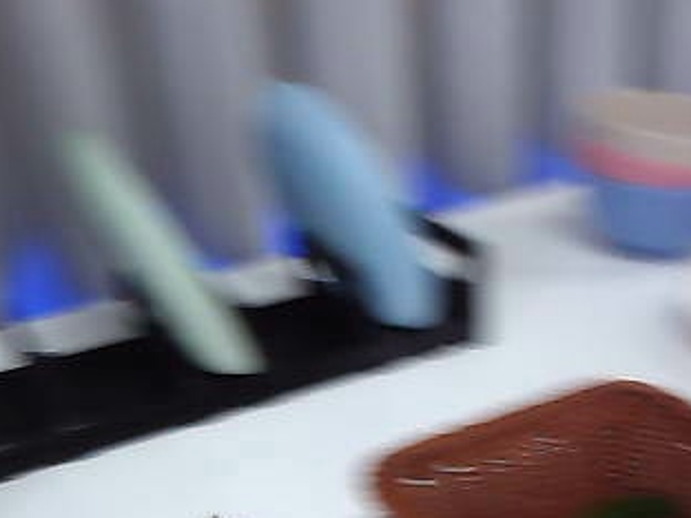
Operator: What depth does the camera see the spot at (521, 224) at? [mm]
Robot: The camera is 947mm from the spot at (521, 224).
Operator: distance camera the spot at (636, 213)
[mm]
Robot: I'd say 867mm.
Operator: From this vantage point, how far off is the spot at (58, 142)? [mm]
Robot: Roughly 798mm from the viewpoint.
